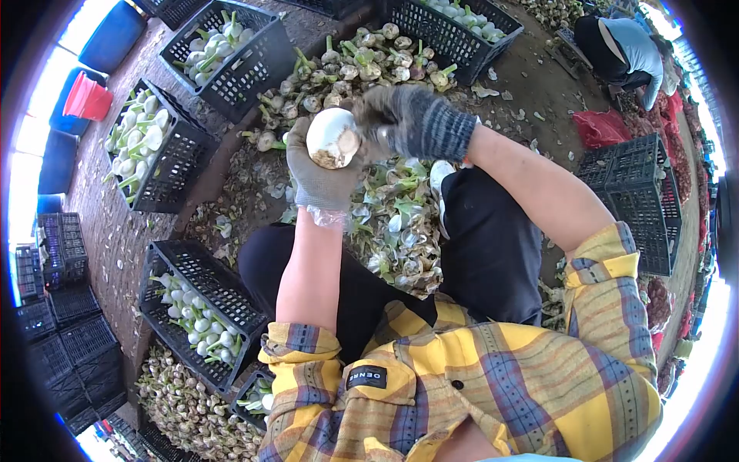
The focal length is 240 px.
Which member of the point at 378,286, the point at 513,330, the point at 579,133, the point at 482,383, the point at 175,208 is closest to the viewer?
the point at 482,383

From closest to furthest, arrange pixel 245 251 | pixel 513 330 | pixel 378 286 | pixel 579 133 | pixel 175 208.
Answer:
pixel 513 330
pixel 245 251
pixel 378 286
pixel 175 208
pixel 579 133

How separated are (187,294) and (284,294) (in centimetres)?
60.4

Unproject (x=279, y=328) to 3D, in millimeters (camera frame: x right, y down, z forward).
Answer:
(-111, 119, 251)

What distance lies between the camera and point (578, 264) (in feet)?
0.556

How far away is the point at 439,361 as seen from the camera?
0.732ft

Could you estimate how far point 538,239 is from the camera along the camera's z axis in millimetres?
267

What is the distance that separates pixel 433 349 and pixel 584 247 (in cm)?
20.4

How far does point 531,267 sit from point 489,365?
16.9 cm

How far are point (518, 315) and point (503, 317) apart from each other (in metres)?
0.028

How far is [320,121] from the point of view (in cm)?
23.8

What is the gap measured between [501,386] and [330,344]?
20.1cm

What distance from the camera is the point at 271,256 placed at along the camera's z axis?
0.297 m

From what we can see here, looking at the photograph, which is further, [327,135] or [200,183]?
[200,183]

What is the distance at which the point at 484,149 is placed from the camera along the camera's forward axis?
0.199 meters

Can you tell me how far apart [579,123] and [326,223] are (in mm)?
1157

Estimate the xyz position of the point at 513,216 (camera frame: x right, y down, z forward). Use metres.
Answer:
(0.167, -0.014, 0.243)

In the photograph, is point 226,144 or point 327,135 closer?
point 327,135

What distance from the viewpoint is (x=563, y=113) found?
74.3 centimetres

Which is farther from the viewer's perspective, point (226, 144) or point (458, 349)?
point (226, 144)

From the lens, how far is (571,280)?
0.182 metres

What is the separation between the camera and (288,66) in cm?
60.3

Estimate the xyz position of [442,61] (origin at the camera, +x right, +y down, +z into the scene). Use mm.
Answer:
(257, -602, 673)
